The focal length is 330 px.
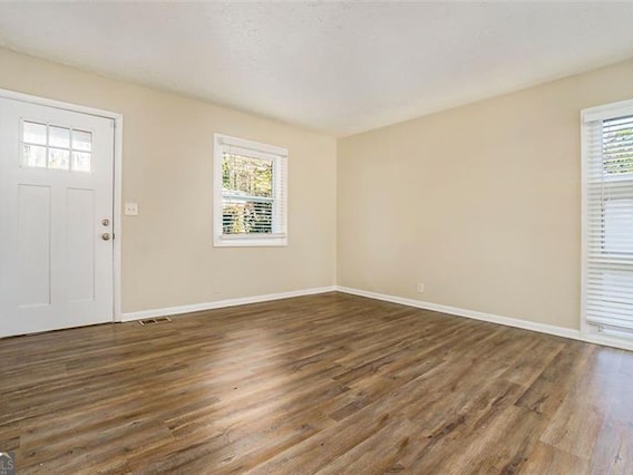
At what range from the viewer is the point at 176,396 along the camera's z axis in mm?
1980

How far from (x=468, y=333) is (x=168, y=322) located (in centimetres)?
319

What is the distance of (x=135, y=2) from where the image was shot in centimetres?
229

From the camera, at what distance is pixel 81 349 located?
106 inches

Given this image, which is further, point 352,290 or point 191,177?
point 352,290

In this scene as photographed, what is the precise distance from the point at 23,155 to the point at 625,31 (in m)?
5.29

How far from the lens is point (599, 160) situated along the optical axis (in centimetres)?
328

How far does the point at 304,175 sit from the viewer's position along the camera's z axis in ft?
17.5

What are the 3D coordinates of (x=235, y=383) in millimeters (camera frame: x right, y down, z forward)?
(-550, 981, 2186)

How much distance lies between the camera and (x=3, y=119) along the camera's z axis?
112 inches

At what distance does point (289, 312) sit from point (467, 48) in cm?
333

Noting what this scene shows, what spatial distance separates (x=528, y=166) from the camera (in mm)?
3679

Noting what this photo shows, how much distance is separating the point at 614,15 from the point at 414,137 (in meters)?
2.35

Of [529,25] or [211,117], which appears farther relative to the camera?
[211,117]

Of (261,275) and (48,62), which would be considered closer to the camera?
(48,62)

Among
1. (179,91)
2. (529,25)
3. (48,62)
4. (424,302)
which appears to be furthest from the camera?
(424,302)

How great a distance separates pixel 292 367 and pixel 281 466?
1.06 meters

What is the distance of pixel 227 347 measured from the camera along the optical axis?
2859 mm

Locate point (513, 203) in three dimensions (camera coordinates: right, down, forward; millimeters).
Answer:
(2207, -384, 3798)

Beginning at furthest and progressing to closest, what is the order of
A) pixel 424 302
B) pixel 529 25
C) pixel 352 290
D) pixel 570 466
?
1. pixel 352 290
2. pixel 424 302
3. pixel 529 25
4. pixel 570 466

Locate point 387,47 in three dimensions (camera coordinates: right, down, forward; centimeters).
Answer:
(61, -166, 289)

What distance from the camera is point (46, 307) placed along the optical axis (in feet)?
10.1

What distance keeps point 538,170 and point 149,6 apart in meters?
3.93
